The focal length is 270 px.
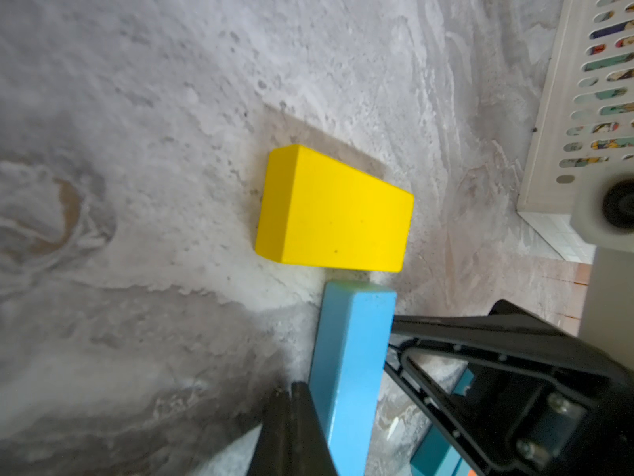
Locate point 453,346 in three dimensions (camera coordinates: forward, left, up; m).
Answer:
(0.117, -0.056, -0.043)

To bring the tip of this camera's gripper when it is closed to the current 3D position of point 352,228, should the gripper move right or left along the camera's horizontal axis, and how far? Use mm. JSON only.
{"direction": "right", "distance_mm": 21}

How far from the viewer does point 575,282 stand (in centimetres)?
57.5

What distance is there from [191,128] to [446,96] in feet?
0.43

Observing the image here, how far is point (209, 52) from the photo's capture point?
0.212ft

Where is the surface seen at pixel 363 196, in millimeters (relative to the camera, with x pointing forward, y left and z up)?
(88, -14, 12)

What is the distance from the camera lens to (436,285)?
168mm

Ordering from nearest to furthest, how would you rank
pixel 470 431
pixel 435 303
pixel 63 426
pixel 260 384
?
pixel 63 426, pixel 260 384, pixel 470 431, pixel 435 303

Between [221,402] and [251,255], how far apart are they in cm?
4.4

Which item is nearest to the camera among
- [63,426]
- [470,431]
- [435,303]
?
[63,426]

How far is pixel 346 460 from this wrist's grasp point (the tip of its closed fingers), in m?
0.03

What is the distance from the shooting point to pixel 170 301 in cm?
6.5

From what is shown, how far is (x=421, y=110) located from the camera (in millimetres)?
130

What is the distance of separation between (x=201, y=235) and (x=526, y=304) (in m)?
0.38

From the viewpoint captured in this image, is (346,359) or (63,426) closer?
(63,426)

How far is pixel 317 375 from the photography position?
97 millimetres

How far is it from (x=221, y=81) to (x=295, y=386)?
89 mm

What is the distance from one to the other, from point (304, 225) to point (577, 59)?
0.29 metres

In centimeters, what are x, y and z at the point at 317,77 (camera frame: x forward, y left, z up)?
(8.8, 0.0, 4.9)

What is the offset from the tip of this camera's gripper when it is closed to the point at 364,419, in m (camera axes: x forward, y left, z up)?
(0.007, -0.027, -0.011)

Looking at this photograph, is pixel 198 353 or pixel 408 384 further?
pixel 408 384

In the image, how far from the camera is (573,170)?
0.23 m

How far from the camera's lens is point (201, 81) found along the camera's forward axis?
64 millimetres

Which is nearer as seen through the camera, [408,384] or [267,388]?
[267,388]

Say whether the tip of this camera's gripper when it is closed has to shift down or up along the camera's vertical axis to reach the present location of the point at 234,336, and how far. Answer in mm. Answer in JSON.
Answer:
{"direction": "up", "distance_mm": 24}

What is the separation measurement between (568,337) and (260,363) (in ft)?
0.41

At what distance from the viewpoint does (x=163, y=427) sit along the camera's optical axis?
6.8 cm
